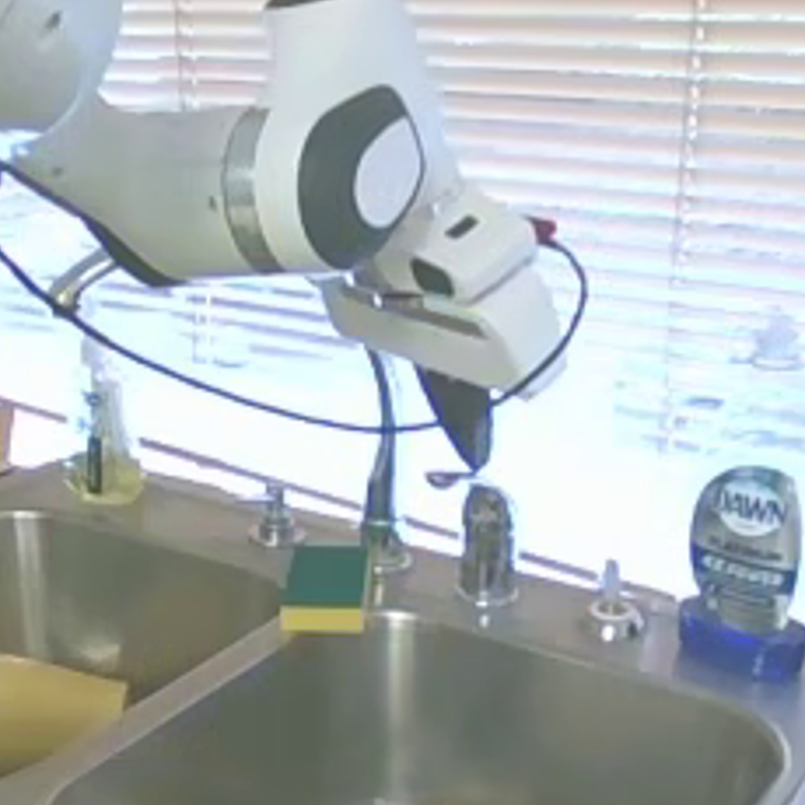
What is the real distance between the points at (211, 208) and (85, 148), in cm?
7.1
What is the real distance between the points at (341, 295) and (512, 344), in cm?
16.9
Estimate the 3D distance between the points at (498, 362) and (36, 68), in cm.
37.2
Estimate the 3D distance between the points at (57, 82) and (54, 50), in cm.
1.6
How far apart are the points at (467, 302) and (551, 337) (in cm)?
6.3
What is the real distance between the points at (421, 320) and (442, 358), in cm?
2.8
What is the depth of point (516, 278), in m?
0.80
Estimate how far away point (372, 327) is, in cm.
91.9
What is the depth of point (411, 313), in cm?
87.3
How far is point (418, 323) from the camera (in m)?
0.87
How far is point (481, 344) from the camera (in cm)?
82.8
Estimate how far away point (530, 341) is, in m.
0.81
